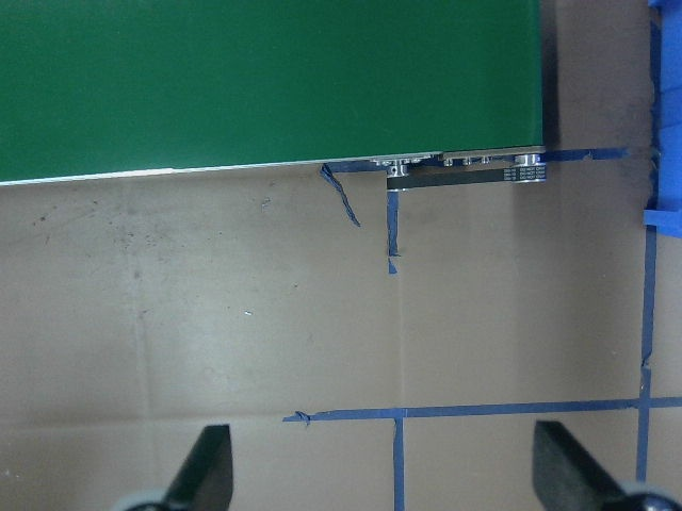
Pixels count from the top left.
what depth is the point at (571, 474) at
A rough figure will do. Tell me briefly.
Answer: 120 mm or so.
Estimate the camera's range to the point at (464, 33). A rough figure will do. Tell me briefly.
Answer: Estimated at 372 mm.
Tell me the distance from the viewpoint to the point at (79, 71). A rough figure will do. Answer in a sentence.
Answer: It's roughly 382 mm from the lens.
